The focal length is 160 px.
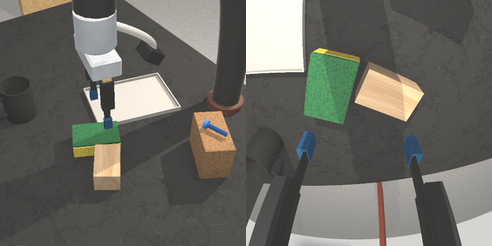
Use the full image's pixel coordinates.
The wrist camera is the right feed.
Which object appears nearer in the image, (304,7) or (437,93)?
(304,7)

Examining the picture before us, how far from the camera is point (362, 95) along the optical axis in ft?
0.717

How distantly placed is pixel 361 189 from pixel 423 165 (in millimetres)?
1586

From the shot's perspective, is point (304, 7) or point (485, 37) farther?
point (485, 37)

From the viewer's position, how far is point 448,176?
1725 millimetres

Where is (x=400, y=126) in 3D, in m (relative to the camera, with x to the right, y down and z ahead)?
(0.063, 0.008, 0.308)

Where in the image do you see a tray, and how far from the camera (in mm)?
(268,22), 178 mm

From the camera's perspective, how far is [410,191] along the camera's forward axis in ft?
6.158

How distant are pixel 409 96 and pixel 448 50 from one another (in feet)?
0.363

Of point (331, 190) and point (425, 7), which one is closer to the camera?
point (425, 7)

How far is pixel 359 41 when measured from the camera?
8.39 inches

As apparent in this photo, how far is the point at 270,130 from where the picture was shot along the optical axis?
30.2 cm

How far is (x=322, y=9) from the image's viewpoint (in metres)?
0.181

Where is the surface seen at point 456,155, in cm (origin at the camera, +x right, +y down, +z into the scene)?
(23.4, 8.9, 37.1)

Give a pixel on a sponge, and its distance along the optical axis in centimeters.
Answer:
[329, 85], 21.4 centimeters

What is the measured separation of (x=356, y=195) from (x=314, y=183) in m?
1.654

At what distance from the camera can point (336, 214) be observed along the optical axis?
2.330 meters

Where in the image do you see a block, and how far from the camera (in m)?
(387, 92), 0.217 m

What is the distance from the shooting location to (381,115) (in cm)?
29.2

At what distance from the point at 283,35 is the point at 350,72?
131 millimetres
